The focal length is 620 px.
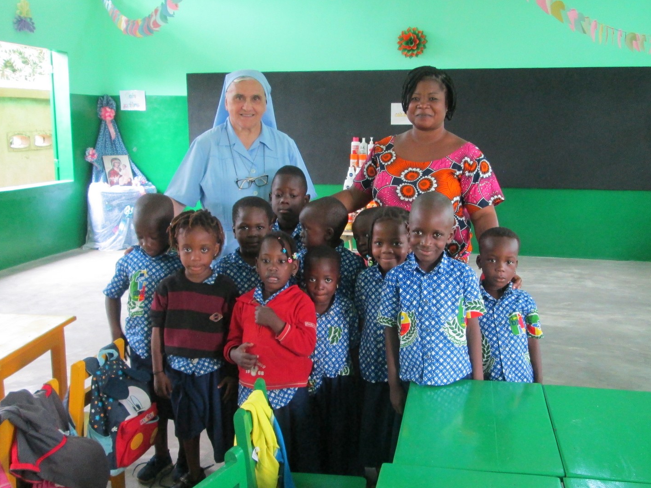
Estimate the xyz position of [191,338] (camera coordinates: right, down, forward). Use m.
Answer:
(-0.46, 0.32, 2.14)

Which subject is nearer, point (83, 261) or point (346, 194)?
point (346, 194)

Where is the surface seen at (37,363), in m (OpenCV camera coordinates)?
(-1.79, 0.75, 3.92)

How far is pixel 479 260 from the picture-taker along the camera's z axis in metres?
2.13

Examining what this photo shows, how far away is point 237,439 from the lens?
58.6 inches

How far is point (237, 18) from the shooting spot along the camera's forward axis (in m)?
7.63

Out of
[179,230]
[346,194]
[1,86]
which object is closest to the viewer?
[179,230]

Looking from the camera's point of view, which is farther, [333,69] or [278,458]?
[333,69]

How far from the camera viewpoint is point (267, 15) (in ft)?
24.8

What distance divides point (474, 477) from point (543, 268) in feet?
19.0

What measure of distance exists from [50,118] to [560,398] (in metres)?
7.18

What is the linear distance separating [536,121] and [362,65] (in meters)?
2.11

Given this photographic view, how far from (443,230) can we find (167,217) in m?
1.06

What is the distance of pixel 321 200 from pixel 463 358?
76 centimetres

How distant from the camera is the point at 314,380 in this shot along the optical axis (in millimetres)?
2153

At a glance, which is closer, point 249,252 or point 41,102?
point 249,252

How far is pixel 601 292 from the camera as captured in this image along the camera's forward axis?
225 inches

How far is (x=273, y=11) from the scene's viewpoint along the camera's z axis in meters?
7.53

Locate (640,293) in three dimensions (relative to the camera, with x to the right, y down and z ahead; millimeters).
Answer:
(2932, 460, 5691)

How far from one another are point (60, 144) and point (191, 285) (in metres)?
6.22

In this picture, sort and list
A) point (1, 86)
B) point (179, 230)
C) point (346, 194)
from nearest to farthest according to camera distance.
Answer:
1. point (179, 230)
2. point (346, 194)
3. point (1, 86)

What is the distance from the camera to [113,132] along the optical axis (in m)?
7.98

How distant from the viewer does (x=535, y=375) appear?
2.15m
